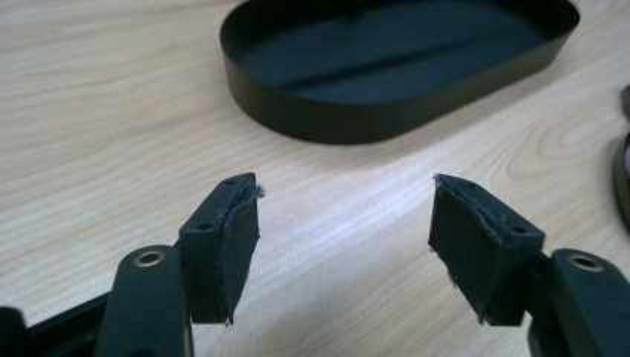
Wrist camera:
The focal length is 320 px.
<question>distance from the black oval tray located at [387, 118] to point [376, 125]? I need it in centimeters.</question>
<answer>Straight line: 0.7 centimeters.</answer>
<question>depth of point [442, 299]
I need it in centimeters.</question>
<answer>It's 13.3 centimeters away.</answer>
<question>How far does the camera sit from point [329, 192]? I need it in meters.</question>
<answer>I'd estimate 0.165 meters.</answer>
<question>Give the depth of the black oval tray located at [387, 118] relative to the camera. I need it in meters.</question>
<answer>Its depth is about 0.176 meters.</answer>
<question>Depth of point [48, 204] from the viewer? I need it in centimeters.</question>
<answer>Roughly 15.4 centimeters from the viewpoint.</answer>
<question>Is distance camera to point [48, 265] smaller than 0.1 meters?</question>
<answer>nope</answer>
